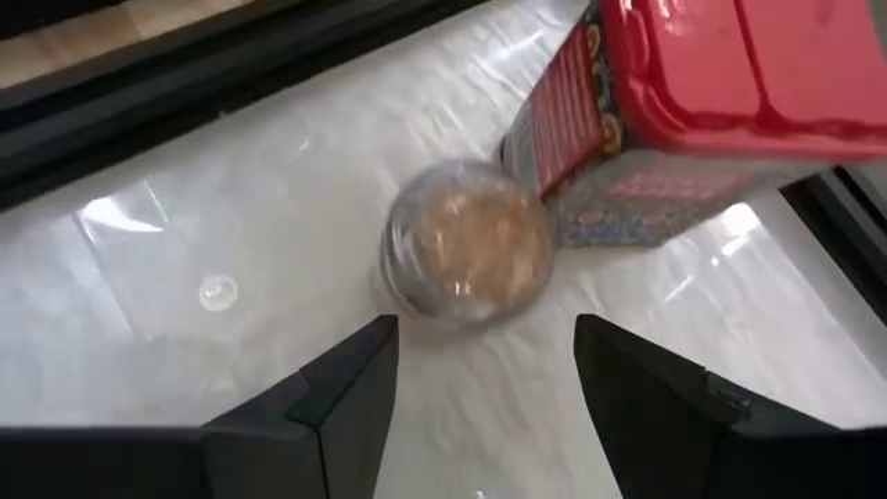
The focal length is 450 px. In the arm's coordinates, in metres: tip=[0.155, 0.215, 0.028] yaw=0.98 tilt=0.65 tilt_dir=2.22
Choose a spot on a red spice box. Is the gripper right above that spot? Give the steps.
Red spice box: at (693, 112)
Spot straight below the gripper: (448, 343)
Error right in the image ~ 0.027 m
Error up in the image ~ 0.037 m
Image right, in the arm's axes = (cos(yaw), sin(yaw)) = (cos(0.98), sin(0.98)) = (0.557, 0.830)
Image up, in the arm's axes = (-sin(yaw), cos(yaw)) = (-0.830, 0.557)
Move = error right * image right + error up * image up = 0.027 * (0.557, 0.830) + 0.037 * (-0.830, 0.557) = (-0.016, 0.043) m
Goal = tip + move = (0.155, 0.215) + (-0.016, 0.043) = (0.139, 0.258) m
Distance to move = sqrt((-0.016)**2 + 0.043**2) = 0.046 m
Lined up (within 0.02 m)? 0.046 >= 0.02, so no
